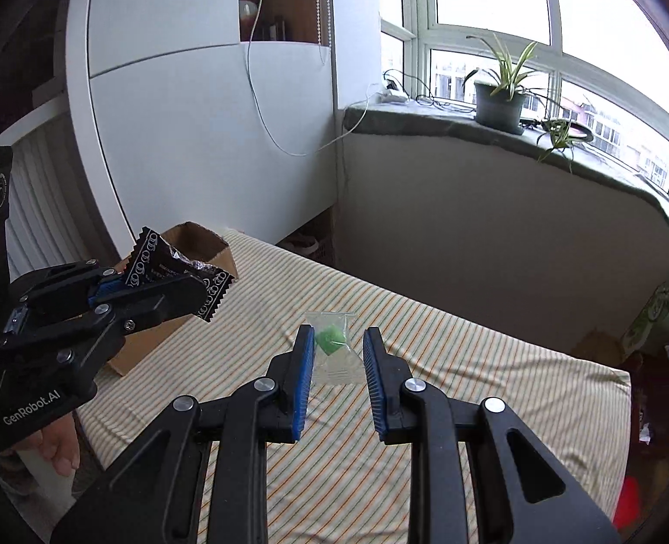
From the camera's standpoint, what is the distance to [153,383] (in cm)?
25.7

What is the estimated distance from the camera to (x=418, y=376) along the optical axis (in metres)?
0.268

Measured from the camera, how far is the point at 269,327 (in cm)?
33.0

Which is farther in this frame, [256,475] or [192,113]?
[192,113]

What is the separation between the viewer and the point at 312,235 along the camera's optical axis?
36.07 inches

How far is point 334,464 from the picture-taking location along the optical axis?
0.201m

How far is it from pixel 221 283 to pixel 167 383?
231mm

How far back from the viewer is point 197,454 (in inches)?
2.10

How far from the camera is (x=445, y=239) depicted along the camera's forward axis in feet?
2.289

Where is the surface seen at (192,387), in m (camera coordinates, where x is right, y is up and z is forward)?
(-0.166, -0.136, 0.259)

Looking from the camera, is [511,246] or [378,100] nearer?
[511,246]

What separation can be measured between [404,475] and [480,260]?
62.3 cm

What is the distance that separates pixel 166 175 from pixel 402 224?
0.630 m

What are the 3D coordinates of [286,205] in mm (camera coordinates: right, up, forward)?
(-128, 177, 686)

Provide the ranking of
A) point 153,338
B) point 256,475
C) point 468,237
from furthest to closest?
point 468,237 → point 153,338 → point 256,475

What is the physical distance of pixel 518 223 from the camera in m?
0.539

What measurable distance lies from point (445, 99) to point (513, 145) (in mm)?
853

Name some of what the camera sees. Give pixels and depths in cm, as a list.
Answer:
- cardboard box [196, 244]: 45.0 cm
- green candy [332, 343]: 11.3 cm
- cloth [464, 360]: 27.5 cm
